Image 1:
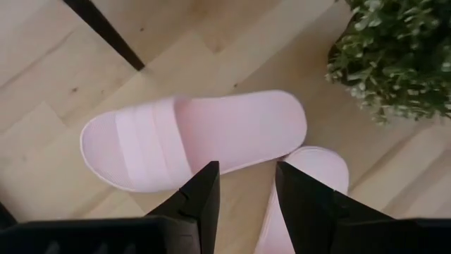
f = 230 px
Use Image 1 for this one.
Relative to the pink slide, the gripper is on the right.
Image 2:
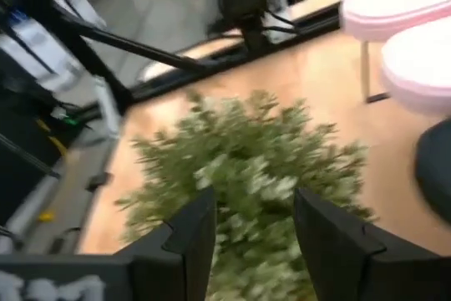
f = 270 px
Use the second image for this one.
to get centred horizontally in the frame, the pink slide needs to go left.
